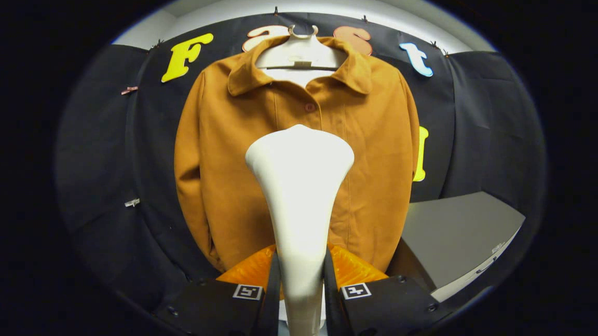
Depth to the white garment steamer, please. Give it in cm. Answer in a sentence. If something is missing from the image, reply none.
From the lens, the white garment steamer is about 11 cm away.

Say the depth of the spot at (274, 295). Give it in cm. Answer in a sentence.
The spot at (274, 295) has a depth from the camera of 6 cm.

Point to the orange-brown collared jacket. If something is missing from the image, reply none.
(226, 177)

